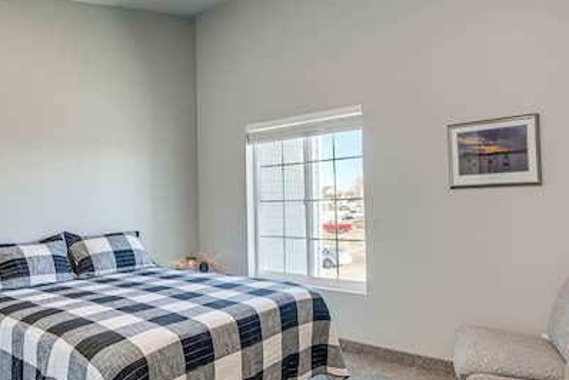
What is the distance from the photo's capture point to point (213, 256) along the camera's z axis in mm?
4522

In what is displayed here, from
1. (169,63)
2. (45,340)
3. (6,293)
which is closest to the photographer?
(45,340)

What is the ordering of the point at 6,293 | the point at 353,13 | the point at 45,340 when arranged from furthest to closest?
the point at 353,13 > the point at 6,293 > the point at 45,340

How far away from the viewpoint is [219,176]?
4487 mm

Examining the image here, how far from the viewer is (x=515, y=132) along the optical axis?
278 cm

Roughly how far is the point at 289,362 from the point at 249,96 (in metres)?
2.47

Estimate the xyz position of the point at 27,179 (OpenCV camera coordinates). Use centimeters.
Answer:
(-197, -8, 352)

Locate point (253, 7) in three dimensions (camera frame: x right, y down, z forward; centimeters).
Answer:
(-28, -165, 416)

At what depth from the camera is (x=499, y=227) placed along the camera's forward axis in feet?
9.33

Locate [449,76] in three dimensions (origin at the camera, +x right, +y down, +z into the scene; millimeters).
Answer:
(1089, -749, 3031)

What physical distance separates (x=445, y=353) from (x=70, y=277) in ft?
8.91

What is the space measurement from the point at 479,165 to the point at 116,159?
296 cm

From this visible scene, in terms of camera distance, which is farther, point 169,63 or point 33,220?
point 169,63

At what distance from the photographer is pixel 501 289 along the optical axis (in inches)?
112

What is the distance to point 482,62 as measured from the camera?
290cm

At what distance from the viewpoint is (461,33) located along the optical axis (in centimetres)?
299

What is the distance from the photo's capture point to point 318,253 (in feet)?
12.8

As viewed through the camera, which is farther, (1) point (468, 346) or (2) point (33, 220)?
(2) point (33, 220)

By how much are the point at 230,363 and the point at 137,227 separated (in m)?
2.27

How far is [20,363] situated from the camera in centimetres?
226

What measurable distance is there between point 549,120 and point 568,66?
1.02 feet

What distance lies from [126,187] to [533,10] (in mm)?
3377
